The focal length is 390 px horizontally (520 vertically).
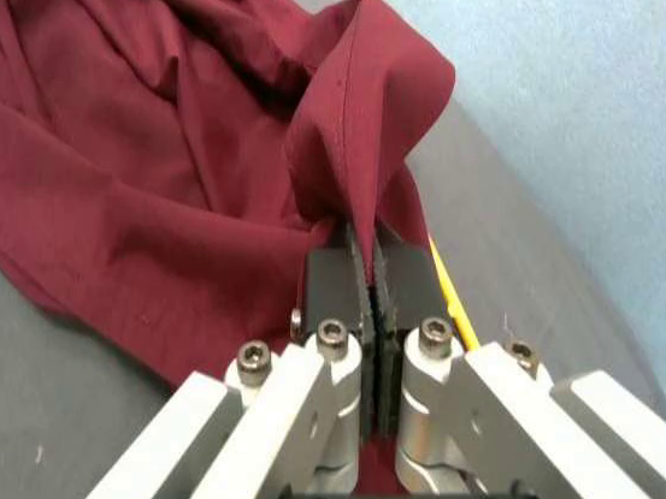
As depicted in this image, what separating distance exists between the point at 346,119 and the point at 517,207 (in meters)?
0.467

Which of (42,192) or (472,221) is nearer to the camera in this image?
(42,192)

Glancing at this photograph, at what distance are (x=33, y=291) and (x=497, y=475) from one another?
0.303 metres

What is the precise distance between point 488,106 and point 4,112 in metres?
0.567

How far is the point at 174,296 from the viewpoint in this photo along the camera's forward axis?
0.838 ft

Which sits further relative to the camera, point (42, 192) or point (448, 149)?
point (448, 149)

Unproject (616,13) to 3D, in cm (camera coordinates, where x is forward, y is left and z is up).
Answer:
(45.7, -32.6, 20.4)

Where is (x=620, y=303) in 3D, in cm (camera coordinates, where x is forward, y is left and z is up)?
(54.0, -38.9, -5.5)

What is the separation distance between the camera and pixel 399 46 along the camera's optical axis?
5.39 inches

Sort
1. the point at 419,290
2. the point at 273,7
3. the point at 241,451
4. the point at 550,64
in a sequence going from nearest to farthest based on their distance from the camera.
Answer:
the point at 241,451 < the point at 419,290 < the point at 273,7 < the point at 550,64

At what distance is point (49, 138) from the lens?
264 mm

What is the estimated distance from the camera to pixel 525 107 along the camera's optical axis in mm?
550

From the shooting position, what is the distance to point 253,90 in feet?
1.149

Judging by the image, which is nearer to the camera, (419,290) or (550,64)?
(419,290)

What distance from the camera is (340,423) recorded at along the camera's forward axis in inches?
3.47

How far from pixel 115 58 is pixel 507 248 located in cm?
43.2

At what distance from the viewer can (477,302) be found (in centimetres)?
40.2

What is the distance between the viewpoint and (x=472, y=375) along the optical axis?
74 millimetres

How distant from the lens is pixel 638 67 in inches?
17.99

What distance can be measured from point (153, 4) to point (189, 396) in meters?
0.349

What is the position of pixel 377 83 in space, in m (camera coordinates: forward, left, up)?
(0.128, -0.014, 0.041)

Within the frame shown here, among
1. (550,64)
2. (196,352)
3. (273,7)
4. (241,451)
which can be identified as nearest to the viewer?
(241,451)
